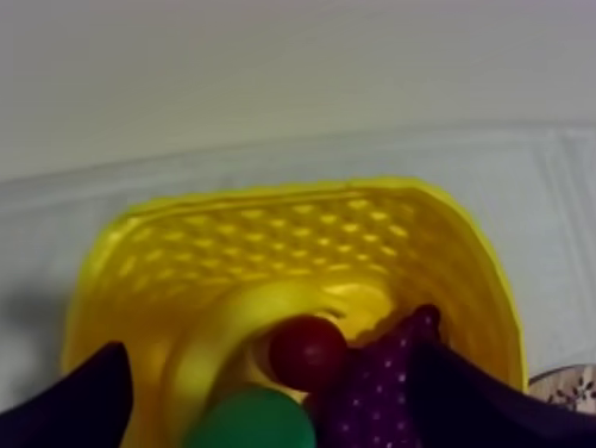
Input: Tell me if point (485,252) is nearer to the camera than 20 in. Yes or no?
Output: yes
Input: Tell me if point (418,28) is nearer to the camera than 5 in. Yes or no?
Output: no
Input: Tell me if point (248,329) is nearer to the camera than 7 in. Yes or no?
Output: no
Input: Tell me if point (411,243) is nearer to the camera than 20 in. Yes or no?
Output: yes
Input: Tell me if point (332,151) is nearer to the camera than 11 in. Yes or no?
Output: no
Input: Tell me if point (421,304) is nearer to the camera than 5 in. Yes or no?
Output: no
